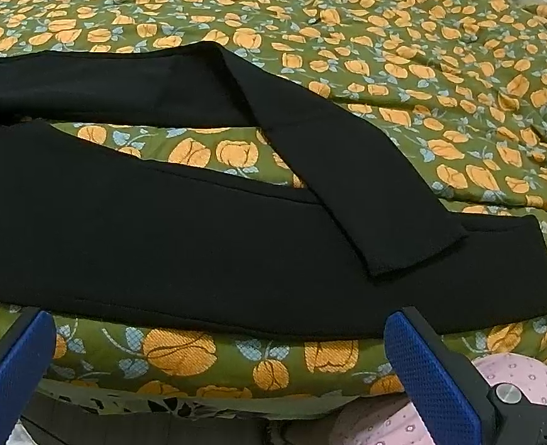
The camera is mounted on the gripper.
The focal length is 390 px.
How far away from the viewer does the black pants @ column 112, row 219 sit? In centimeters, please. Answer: The camera is 32.7 cm from the black pants @ column 112, row 219.
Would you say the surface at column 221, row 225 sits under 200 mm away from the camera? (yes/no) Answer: No.
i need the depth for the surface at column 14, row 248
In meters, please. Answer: The surface at column 14, row 248 sits about 0.287 m away.
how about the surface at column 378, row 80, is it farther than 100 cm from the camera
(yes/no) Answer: No.
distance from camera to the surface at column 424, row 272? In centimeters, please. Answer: Around 34.4 cm.
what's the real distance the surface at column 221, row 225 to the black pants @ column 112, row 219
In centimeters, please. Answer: 10.0 cm or so.
